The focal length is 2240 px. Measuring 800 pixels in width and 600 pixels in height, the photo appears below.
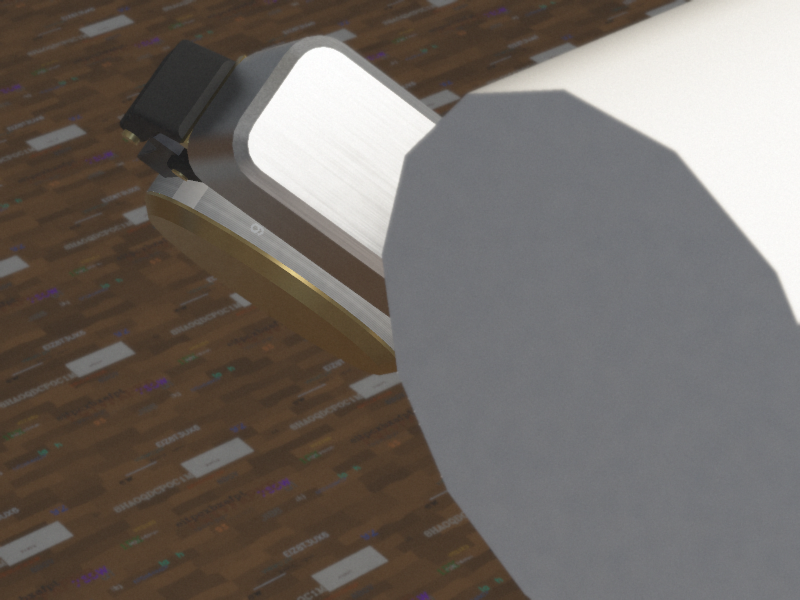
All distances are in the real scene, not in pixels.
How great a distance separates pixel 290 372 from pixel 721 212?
1.888 m

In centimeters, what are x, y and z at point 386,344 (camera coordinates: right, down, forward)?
(-0.4, 1.2, 58.8)

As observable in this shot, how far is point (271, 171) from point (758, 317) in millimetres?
194

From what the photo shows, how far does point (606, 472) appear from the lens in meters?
0.303

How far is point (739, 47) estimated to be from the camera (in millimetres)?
291

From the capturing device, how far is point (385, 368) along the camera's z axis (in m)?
0.603

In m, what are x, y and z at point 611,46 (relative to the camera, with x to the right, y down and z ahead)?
(0.029, -0.034, 0.302)

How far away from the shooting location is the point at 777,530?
0.280 meters

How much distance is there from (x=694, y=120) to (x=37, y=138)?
228.1 cm

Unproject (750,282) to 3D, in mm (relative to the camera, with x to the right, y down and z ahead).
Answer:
(42, -2, 268)

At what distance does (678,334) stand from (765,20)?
0.047 m

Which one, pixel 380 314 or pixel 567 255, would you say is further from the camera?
pixel 380 314

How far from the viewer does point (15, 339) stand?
2.184m

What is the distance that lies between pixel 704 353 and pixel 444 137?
5.0 centimetres

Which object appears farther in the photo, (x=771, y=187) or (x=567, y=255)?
(x=567, y=255)

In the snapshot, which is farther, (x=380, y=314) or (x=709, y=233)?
(x=380, y=314)

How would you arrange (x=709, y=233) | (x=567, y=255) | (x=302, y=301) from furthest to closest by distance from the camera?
(x=302, y=301) → (x=567, y=255) → (x=709, y=233)

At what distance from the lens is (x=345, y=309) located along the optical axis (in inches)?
22.67

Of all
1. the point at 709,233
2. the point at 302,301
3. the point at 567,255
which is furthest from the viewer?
the point at 302,301

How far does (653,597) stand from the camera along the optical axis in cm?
30.5

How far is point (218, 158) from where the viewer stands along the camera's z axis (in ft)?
1.516

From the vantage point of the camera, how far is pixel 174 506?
1978 mm

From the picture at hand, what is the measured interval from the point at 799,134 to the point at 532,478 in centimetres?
6.8
